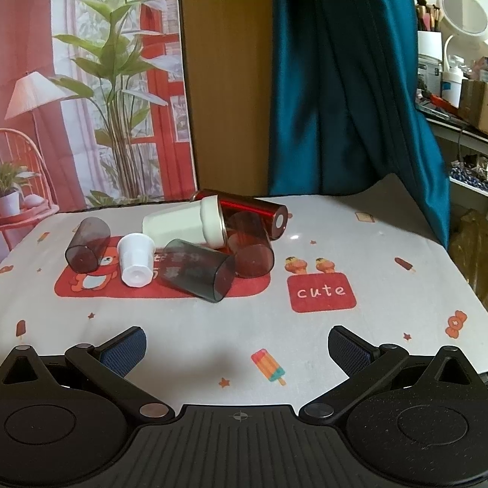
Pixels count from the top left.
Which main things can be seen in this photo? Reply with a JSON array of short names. ["dark translucent cups", "small white cup", "cream cylindrical container", "dark red cylindrical container", "printed tablecloth", "teal curtain", "backdrop with plant and lamp", "cluttered shelf", "black gripper"]
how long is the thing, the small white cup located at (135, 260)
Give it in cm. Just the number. 8.0
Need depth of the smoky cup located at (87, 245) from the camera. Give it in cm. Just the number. 40.1
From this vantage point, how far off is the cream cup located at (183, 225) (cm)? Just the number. 42.6
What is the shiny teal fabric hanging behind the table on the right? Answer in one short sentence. It is a curtain.
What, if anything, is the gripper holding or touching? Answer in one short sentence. The gripper isn't holding or touching anything.
